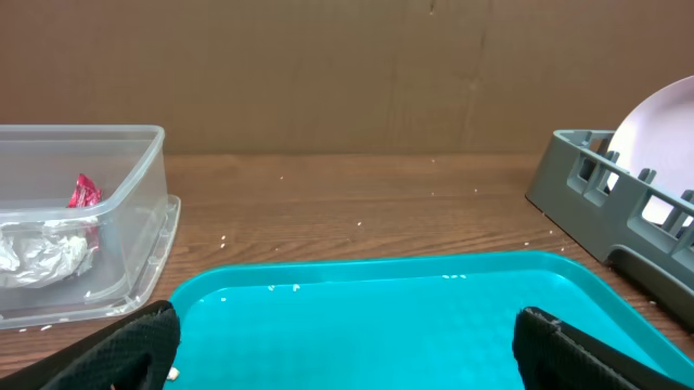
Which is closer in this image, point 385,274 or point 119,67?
point 385,274

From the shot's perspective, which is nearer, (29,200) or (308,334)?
(308,334)

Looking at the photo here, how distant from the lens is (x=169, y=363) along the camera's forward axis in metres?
0.092

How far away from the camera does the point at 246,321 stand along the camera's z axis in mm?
297

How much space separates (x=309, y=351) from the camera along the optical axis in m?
0.277

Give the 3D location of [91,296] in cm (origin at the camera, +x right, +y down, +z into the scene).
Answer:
(-21.9, 8.5, 29.8)

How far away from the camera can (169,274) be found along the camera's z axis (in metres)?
0.343

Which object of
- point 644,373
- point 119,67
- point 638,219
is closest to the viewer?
point 644,373

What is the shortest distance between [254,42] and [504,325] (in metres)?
0.492

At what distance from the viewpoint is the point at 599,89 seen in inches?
25.68

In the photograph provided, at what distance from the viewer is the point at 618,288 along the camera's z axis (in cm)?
37.1

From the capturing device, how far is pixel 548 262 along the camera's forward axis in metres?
0.383

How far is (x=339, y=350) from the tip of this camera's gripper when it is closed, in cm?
20.4

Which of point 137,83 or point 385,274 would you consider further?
point 137,83

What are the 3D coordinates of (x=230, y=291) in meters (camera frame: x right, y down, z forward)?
(-0.108, 0.088, 0.322)

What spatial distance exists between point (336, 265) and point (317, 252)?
4.9 cm

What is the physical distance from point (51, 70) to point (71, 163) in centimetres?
22.5

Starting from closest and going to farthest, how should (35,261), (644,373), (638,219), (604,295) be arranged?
(644,373), (35,261), (604,295), (638,219)

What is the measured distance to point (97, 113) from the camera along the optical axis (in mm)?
542

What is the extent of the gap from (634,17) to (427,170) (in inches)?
17.39

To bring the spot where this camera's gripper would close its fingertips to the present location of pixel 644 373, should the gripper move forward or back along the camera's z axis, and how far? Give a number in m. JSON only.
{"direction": "back", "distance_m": 0.035}

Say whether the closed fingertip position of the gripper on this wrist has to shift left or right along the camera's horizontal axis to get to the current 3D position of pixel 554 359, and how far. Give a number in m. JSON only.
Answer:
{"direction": "right", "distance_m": 0.047}

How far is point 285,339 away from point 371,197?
0.850ft

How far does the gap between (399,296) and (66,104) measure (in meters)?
0.566

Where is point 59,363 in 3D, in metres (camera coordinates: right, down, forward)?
(-0.050, 0.029, 0.061)

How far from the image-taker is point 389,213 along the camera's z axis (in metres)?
0.470

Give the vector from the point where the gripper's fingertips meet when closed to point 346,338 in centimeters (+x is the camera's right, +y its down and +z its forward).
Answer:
(0.0, 8.4, 19.5)
